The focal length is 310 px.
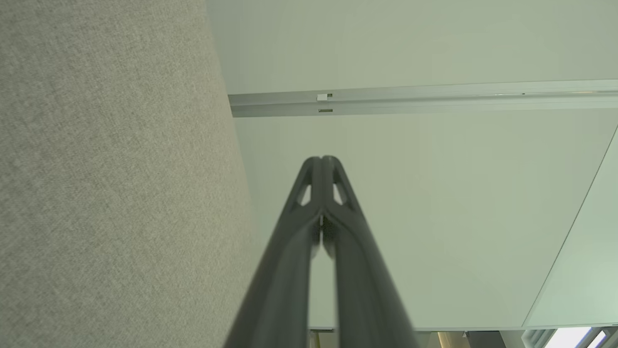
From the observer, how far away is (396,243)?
96.1 cm

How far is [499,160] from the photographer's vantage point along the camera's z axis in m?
0.748

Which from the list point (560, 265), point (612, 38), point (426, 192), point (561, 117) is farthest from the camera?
point (560, 265)

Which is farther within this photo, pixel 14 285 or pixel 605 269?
pixel 605 269

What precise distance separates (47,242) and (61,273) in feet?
0.064

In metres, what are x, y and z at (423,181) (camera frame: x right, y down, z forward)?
(0.313, 0.018, 0.818)

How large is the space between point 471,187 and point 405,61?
0.395 metres

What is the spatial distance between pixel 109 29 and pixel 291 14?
0.503 metres

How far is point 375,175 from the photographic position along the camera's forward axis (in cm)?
82.7

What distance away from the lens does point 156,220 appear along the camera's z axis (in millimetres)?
238

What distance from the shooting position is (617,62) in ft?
1.892

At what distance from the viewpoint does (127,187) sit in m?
0.206

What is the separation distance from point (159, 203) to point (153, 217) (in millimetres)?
13

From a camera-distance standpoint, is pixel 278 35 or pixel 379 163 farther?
pixel 379 163

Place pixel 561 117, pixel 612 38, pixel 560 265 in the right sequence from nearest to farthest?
pixel 612 38 → pixel 561 117 → pixel 560 265

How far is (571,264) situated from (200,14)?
119.1cm

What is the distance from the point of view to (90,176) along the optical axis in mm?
176

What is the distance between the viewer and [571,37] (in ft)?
1.850

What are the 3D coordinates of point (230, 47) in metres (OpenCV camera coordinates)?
(-0.175, -0.286, 0.664)

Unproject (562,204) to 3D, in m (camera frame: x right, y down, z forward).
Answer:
(0.690, 0.084, 0.802)

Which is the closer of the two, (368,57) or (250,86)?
(368,57)

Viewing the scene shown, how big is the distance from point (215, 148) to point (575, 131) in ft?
2.656

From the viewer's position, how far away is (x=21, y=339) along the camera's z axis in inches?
5.60
